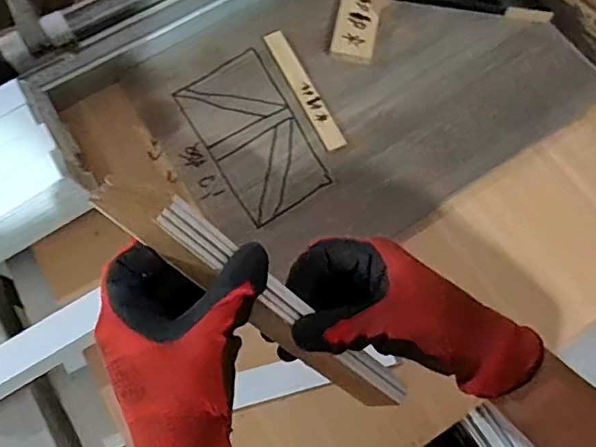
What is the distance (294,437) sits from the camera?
1.784 feet

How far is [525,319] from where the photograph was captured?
1.951 ft

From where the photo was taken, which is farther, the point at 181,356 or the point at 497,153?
the point at 497,153

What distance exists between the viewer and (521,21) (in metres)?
0.67

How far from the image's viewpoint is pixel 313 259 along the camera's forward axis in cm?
36.6

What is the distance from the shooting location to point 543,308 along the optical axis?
58.9cm

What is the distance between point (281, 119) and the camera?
0.64 m

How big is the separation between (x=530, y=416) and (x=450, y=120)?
365 millimetres

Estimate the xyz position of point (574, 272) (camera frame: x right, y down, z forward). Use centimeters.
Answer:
(30.9, 5.4, 60.5)

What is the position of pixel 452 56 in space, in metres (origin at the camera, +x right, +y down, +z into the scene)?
(0.191, -0.207, 0.653)

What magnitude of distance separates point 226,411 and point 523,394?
0.659 ft

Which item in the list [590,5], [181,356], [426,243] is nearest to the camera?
[181,356]

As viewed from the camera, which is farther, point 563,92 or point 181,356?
point 563,92

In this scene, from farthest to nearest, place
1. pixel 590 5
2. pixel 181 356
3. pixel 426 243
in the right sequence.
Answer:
pixel 590 5, pixel 426 243, pixel 181 356

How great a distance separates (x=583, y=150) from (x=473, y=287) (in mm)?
217

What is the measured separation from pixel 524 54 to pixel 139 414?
0.61m

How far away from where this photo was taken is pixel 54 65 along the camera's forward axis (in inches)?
23.87

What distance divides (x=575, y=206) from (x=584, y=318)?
0.418 ft

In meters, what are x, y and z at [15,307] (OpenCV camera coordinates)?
(-0.336, 0.099, 0.638)

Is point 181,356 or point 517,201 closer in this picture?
point 181,356

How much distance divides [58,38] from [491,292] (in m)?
0.57

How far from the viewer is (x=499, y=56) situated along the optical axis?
0.66m

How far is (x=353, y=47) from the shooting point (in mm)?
651
